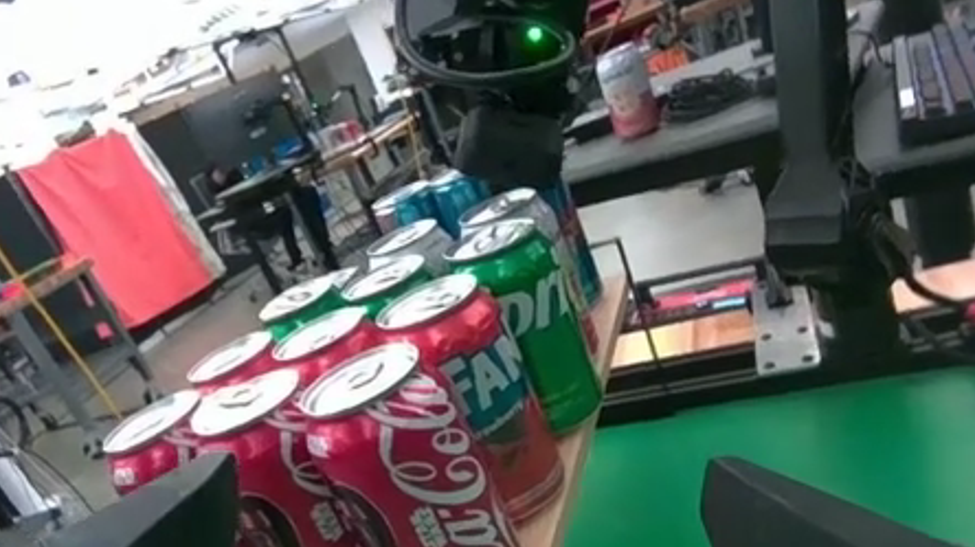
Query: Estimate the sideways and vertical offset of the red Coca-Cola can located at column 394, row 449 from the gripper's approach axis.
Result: 0.016 meters left, 0.069 meters down
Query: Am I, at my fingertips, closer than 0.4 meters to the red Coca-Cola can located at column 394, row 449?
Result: yep
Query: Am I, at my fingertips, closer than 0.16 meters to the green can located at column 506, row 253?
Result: nope
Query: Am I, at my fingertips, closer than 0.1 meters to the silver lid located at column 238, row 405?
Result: nope
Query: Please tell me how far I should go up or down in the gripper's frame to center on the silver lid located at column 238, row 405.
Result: 0.074 meters down
